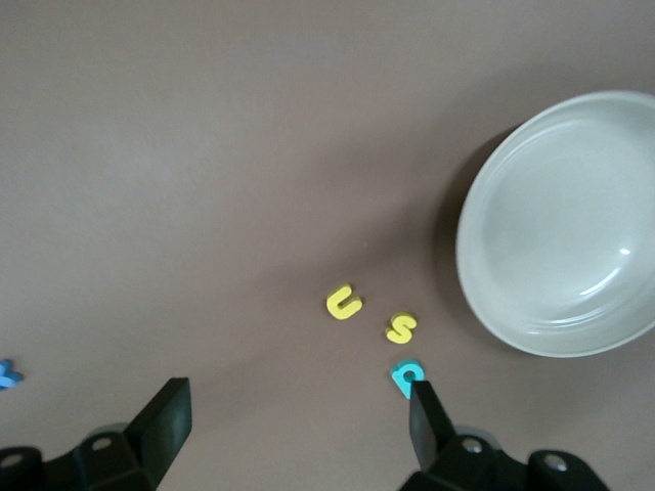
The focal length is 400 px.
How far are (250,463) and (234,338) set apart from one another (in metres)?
0.12

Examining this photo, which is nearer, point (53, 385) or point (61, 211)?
point (61, 211)

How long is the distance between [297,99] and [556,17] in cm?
18.8

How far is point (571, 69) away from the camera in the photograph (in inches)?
11.06

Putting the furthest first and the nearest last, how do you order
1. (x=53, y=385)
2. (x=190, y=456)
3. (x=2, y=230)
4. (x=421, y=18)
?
(x=190, y=456) → (x=53, y=385) → (x=2, y=230) → (x=421, y=18)

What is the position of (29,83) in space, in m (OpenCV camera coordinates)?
(-0.203, -0.110, 0.264)

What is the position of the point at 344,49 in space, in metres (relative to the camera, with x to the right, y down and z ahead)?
(0.010, -0.135, 0.270)

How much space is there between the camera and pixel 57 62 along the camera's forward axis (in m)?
0.26

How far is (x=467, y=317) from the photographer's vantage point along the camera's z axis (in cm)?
32.6

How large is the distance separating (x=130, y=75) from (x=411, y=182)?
21.0 cm

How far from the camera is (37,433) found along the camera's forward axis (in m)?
0.33

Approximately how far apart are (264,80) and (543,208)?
0.749ft

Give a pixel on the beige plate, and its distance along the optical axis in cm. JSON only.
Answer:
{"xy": [558, 225], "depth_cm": 30.7}

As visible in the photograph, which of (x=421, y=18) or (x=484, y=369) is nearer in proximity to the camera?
(x=421, y=18)

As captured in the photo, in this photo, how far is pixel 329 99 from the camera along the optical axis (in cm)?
27.7

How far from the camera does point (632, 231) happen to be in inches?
12.25

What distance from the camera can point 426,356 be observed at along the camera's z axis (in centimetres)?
33.3

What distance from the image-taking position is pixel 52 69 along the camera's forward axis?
263mm
